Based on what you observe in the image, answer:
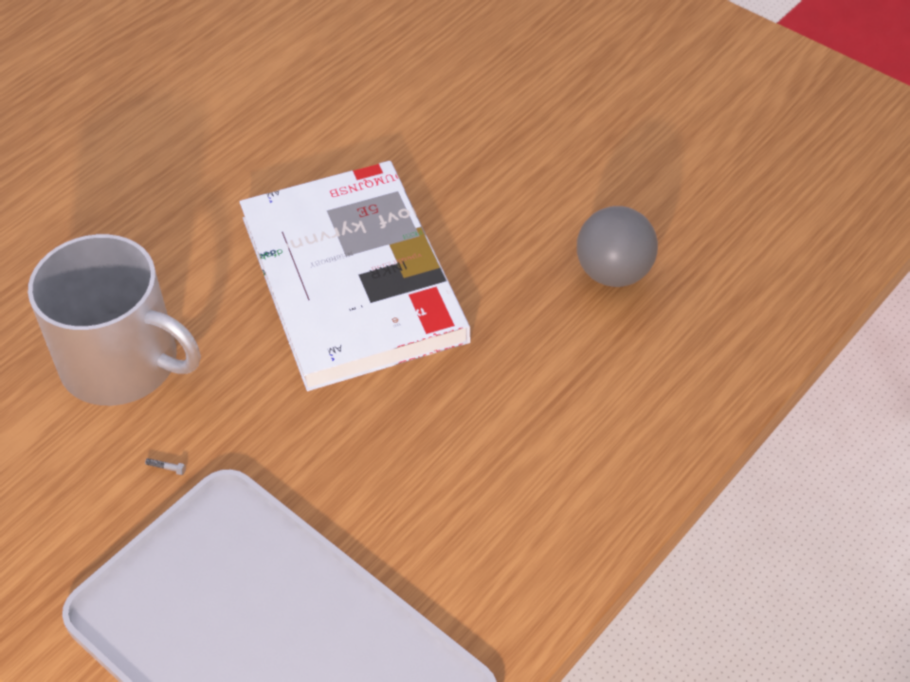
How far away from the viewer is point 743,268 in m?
1.127

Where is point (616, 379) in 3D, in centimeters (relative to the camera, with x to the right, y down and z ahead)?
(11.9, 2.8, 106.2)

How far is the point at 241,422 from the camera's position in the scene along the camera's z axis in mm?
1045

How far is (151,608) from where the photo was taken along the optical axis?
95.0 cm

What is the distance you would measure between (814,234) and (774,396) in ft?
0.548

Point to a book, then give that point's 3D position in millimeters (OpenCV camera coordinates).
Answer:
[353,275], at (-78, -50, 1104)

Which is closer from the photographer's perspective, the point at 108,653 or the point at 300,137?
the point at 108,653

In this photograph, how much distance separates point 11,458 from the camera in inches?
40.55

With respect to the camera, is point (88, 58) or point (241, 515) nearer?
point (241, 515)

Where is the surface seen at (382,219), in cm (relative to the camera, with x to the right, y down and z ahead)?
(-5.7, -9.6, 114.0)

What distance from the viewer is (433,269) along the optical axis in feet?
3.629

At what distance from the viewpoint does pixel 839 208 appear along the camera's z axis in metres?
1.164

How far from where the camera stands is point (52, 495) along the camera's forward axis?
1010mm

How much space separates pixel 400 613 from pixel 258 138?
18.49 inches

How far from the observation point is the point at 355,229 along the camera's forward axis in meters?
1.134

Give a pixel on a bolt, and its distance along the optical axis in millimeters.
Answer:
(167,466), 1016 millimeters

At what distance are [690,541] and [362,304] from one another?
108.4 centimetres

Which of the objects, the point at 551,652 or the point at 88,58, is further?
the point at 88,58

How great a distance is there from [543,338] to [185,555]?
0.310 metres
